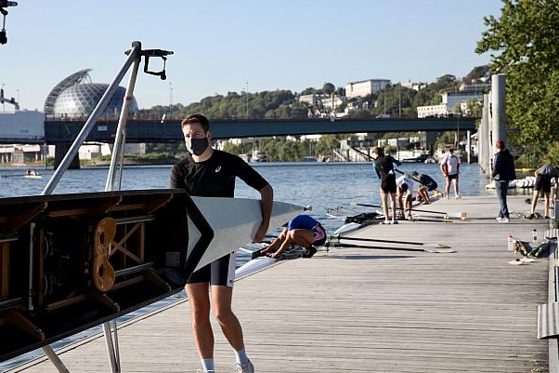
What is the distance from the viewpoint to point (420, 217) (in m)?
25.0

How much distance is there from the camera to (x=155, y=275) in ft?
19.5

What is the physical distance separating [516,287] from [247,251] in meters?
8.71

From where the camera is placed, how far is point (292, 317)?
9.77 meters

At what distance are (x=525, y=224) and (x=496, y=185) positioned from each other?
3.73ft

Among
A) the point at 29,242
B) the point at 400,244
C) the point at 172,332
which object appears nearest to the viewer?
the point at 29,242

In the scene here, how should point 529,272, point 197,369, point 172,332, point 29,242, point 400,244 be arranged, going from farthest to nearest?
point 400,244, point 529,272, point 172,332, point 197,369, point 29,242

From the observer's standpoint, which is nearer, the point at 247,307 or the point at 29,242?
the point at 29,242

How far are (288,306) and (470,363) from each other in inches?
133

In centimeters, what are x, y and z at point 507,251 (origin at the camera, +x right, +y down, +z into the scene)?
(396, 113, 1608)

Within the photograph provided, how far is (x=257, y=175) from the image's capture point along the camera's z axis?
6.41 metres

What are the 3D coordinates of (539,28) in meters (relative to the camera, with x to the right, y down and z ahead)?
(10.37, -6.29, 36.90)

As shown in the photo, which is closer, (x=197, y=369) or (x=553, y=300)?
(x=197, y=369)

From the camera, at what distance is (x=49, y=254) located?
4833mm

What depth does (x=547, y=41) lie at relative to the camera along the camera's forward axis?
3671 cm

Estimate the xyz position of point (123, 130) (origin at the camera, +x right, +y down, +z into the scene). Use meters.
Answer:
(-1.08, -0.39, 6.40)

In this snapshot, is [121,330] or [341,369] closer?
[341,369]

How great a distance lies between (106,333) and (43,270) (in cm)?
146

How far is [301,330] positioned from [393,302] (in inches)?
79.1

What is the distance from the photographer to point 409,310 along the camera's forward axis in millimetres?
10142

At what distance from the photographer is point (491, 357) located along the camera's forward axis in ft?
25.2

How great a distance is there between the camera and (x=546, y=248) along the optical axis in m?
15.0

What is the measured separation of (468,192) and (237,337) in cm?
4769
